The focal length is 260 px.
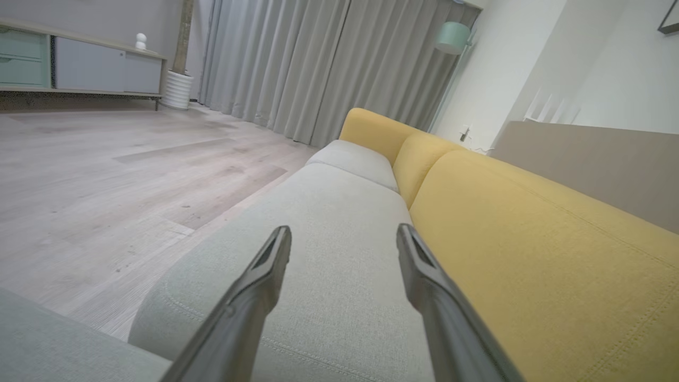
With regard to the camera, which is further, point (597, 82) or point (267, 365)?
point (597, 82)

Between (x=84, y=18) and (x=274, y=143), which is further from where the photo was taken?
(x=274, y=143)

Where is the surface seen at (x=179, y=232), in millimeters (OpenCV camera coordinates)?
(-645, 83, 1045)

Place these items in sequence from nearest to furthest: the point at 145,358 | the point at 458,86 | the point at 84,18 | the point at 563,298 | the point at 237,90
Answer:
the point at 145,358
the point at 563,298
the point at 84,18
the point at 458,86
the point at 237,90

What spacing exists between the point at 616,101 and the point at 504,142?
450 mm

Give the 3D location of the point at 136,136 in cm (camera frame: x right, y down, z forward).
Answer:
(-138.8, -51.6, 175.0)

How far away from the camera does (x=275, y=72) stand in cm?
320.0

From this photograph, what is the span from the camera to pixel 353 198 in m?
0.970

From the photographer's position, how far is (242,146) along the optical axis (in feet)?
7.708

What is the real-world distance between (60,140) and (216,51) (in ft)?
7.975

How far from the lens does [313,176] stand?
109.3 centimetres

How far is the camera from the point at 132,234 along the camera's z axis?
950 millimetres

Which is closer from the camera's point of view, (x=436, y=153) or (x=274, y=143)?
(x=436, y=153)

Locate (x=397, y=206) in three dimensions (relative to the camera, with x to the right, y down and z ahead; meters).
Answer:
(0.247, -0.023, 1.121)

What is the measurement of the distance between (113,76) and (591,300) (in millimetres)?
2804

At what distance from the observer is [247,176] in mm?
1772

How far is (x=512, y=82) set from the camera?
4.732ft

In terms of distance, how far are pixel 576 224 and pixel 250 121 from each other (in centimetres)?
361.5

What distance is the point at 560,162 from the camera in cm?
90.6

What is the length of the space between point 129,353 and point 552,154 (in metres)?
1.291

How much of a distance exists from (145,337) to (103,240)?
2.370 feet

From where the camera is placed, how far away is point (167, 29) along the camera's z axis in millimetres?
2576

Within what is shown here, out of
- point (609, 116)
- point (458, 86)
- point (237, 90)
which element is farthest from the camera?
point (237, 90)
